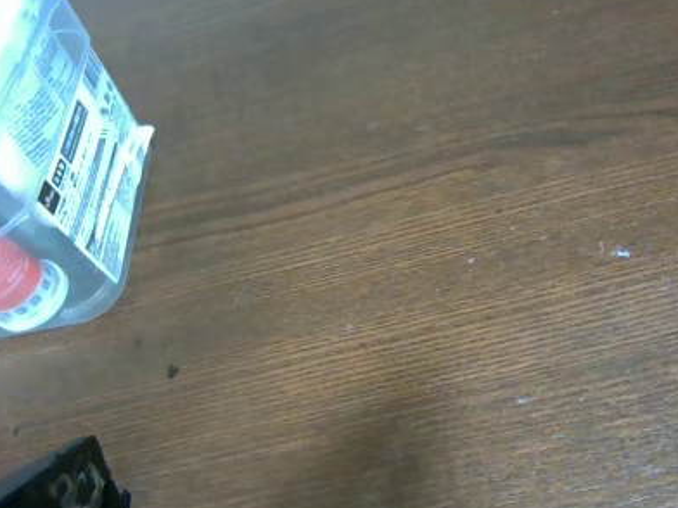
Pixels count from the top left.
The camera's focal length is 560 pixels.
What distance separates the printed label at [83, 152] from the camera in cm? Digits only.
23.1
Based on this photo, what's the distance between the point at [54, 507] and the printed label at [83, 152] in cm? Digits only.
17.9
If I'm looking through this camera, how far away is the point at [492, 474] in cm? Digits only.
18.0
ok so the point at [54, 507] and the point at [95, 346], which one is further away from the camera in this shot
point at [95, 346]
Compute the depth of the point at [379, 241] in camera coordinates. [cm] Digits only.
24.2
